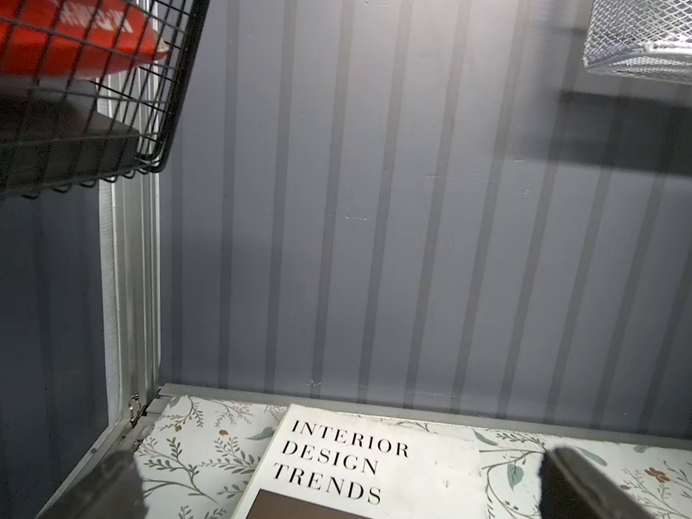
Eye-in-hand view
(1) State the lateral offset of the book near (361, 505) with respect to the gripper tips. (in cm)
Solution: Right: 1.7 centimeters
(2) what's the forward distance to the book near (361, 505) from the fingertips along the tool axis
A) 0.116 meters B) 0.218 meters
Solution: A
